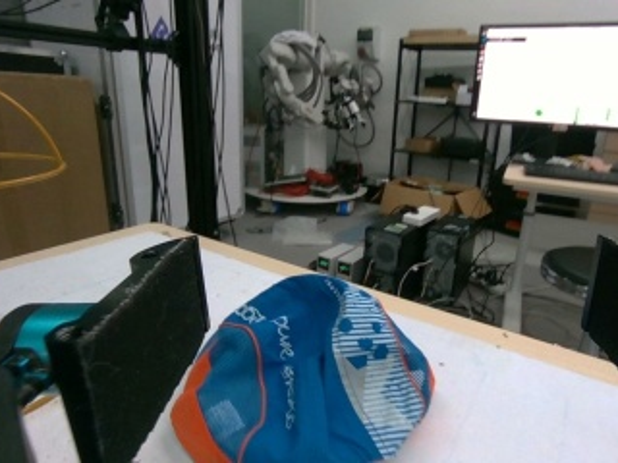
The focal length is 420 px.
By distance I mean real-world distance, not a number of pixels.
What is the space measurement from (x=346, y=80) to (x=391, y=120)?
0.550 m

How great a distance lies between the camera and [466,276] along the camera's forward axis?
1922mm

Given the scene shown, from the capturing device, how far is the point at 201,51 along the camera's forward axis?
143.9 cm

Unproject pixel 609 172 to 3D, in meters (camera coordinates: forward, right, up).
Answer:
(1.349, 1.040, 0.204)

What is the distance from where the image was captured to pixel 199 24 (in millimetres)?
1409

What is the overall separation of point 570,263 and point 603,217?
4.222ft

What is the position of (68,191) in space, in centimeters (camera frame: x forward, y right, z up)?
(197.2, -106.5, 17.7)

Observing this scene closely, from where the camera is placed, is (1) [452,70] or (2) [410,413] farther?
(1) [452,70]

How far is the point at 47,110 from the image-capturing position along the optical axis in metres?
1.832

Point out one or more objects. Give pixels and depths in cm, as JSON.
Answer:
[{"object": "orange panel", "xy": [197, 411], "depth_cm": 30.2}]

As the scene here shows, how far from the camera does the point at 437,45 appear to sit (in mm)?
2936

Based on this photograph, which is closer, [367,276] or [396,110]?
[367,276]

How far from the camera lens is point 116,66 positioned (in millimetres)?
1894

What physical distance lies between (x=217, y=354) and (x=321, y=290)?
9.4cm

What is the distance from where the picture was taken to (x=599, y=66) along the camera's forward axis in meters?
1.391

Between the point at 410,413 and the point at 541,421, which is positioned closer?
the point at 410,413

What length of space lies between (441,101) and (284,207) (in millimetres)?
1402

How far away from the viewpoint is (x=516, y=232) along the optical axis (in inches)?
107.36
